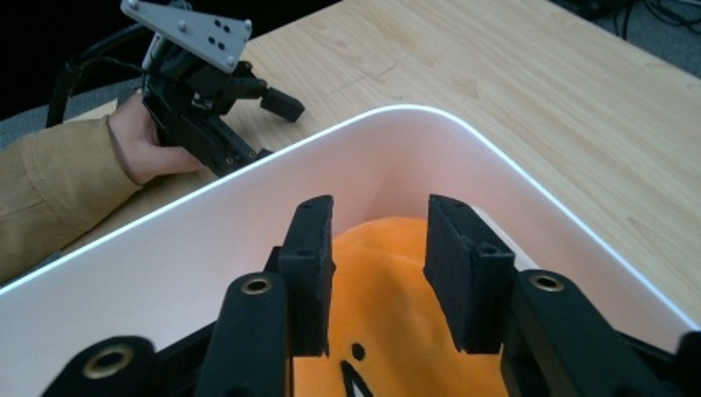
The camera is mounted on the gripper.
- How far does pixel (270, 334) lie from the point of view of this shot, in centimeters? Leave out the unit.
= 5.6
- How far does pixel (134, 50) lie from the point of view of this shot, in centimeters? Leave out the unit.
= 132.1
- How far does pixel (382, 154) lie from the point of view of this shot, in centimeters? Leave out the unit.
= 18.5
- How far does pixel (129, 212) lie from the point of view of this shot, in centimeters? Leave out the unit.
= 32.7
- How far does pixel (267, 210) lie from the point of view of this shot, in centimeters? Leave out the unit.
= 17.5
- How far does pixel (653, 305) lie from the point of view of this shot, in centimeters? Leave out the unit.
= 11.1
